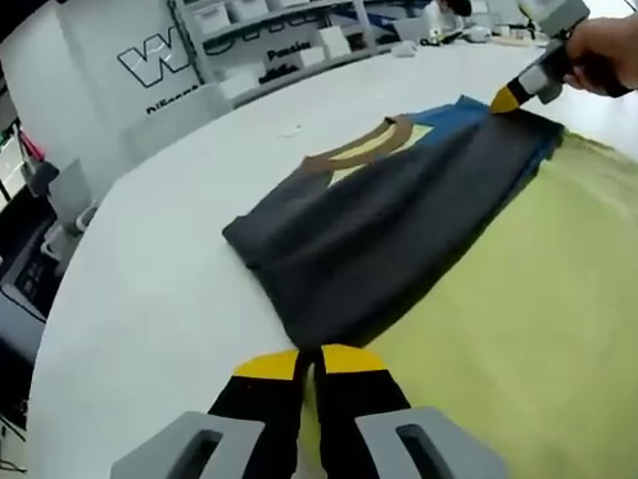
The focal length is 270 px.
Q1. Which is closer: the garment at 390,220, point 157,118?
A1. the garment at 390,220

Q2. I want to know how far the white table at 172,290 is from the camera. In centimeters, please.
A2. ~19.7 cm

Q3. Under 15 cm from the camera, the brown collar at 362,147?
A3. no

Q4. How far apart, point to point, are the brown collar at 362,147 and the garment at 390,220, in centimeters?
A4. ~13.9 cm

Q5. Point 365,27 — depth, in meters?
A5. ~1.940 m

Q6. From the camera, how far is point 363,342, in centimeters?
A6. ~12.1 cm

